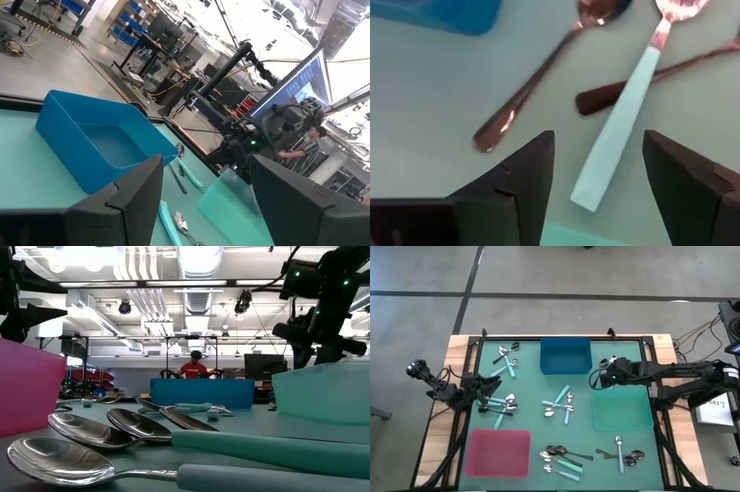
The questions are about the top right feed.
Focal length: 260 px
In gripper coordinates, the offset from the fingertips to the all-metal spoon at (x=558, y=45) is 0.027 m to the left, 0.026 m up and 0.098 m forward.
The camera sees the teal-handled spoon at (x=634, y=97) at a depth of 0.177 m.
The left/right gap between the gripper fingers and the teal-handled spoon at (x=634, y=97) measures 0.025 m to the right.
